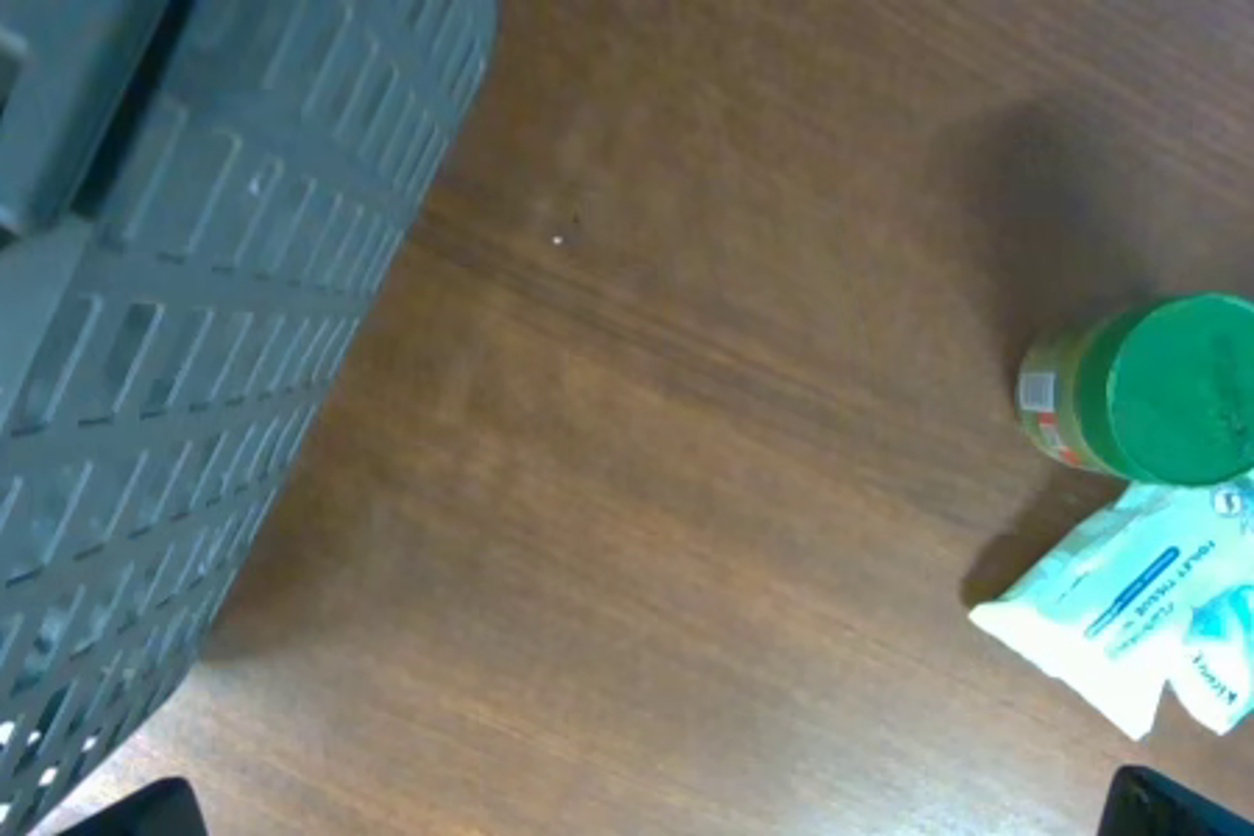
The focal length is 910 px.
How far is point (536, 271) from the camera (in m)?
0.385
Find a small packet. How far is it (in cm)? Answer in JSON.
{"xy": [1180, 597], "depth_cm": 35.4}
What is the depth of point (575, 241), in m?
0.384
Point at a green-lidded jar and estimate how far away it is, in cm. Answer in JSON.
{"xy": [1163, 391], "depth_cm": 30.4}
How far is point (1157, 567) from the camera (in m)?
0.356
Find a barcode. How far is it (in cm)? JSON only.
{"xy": [1038, 380], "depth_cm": 35.9}
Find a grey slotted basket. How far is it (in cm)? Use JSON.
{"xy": [121, 358], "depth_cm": 18.3}
